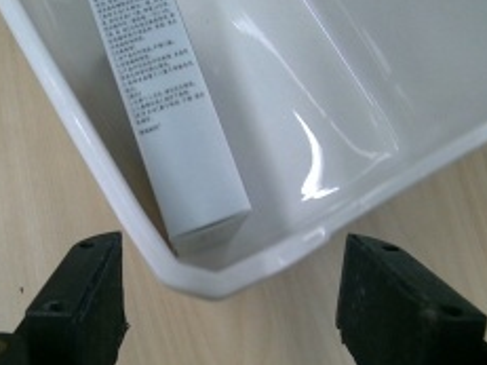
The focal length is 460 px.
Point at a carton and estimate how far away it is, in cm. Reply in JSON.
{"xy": [173, 114], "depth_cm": 19.0}
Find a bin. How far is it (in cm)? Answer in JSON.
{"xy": [479, 95], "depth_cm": 22.5}
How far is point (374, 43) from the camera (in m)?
0.29
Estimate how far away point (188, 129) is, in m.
0.19
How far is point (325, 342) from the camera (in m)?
0.27
